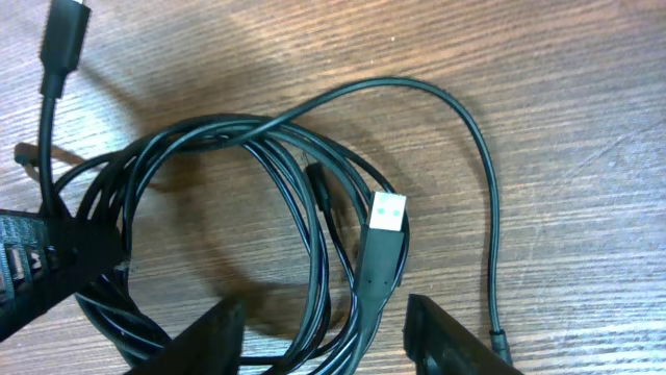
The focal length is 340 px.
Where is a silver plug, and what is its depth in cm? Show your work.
Position in the image: (387, 215)
Edge pixels: (384, 229), (390, 193)
Size in pixels = sqrt((390 - 384)**2 + (229 - 193)**2) = 36 px
True size ~ 1.3 cm
Depth = focal length * true size / size in pixels = 340 * 1.3 / 36 = 12.3 cm
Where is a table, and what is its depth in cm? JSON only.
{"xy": [582, 125], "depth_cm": 13.7}
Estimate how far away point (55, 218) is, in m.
0.12
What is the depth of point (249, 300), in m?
0.17
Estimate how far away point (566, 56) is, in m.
0.14
